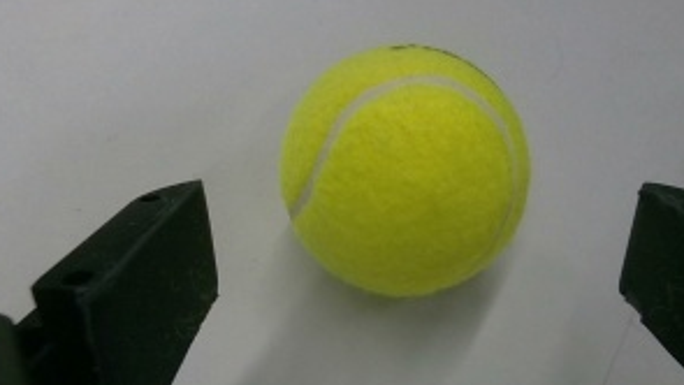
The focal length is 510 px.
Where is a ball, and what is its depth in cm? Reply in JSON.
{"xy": [406, 170], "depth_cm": 10.9}
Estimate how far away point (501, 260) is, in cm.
17.0
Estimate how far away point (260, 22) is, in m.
0.20
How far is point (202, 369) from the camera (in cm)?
13.7
